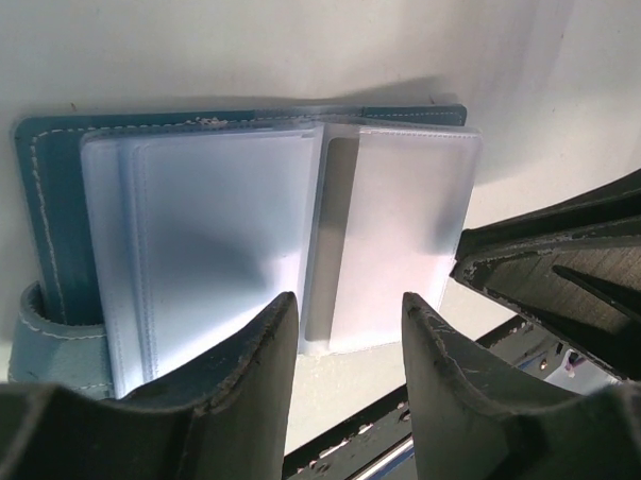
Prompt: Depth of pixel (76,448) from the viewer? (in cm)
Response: I'd say 4 centimeters.

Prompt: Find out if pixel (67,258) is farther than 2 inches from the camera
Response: Yes.

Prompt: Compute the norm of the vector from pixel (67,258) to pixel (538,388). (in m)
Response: I get 0.11 meters.

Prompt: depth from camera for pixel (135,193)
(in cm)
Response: 12 centimeters.

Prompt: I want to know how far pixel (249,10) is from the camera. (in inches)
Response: 5 inches, roughly.

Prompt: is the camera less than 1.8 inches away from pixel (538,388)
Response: No.

